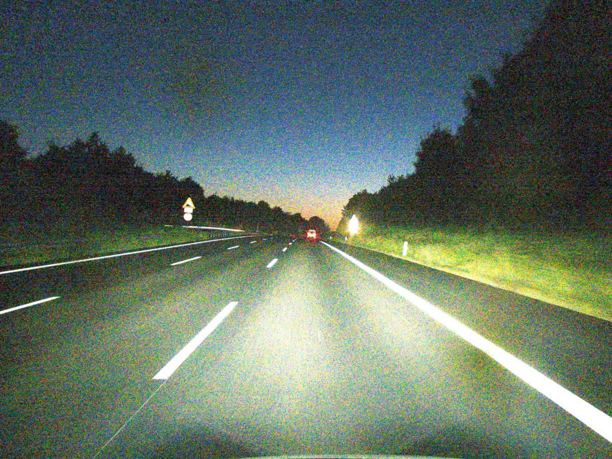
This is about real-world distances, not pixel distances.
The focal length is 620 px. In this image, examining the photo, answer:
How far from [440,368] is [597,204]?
1321 centimetres

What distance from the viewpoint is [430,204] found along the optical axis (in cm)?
4925

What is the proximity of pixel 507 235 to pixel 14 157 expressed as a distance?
207 ft

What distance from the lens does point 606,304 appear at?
12.4m

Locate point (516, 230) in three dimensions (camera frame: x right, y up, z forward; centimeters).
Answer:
(931, -5, 2710)

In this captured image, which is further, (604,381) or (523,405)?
(604,381)

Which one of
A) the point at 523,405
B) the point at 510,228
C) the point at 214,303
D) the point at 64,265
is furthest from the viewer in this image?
the point at 510,228

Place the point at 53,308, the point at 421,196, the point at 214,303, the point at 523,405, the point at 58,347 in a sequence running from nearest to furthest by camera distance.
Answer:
the point at 523,405 → the point at 58,347 → the point at 53,308 → the point at 214,303 → the point at 421,196

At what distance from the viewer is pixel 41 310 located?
11.1m

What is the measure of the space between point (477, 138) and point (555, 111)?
1308 cm

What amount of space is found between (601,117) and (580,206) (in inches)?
184

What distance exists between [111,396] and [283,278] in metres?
13.2

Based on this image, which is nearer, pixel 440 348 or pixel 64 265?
pixel 440 348

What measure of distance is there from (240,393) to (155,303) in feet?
22.8

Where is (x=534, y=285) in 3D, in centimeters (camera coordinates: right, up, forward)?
(628, -146, 1683)

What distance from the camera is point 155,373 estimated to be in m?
6.54

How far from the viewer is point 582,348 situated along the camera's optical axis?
8.03 meters

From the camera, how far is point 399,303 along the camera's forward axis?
12754mm

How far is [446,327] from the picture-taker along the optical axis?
980cm

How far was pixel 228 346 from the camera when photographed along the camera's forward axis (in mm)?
7955

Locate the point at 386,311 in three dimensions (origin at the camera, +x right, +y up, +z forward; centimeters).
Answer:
(151, -146, 1150)

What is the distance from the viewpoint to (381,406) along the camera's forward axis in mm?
5379

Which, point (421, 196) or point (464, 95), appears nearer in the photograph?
point (464, 95)
